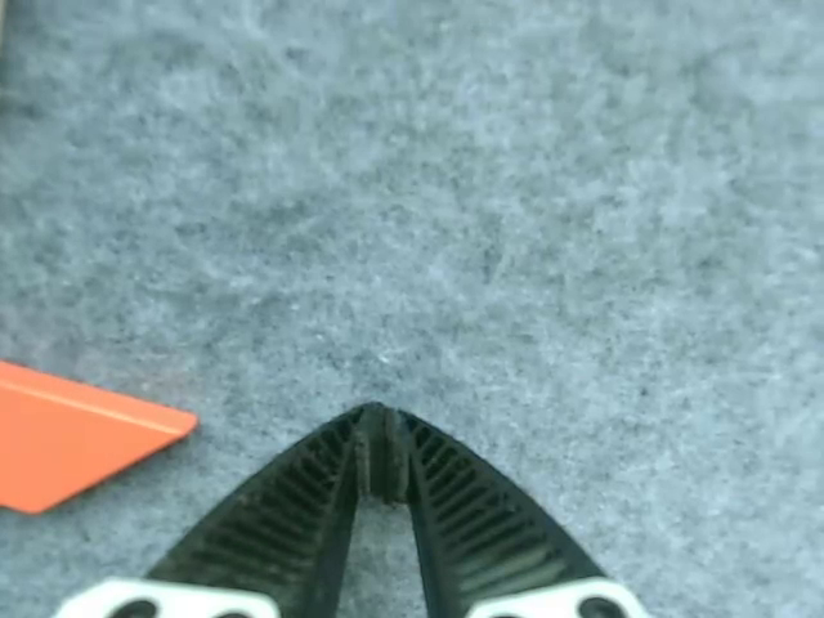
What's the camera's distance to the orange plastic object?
The orange plastic object sits about 10.7 centimetres away.
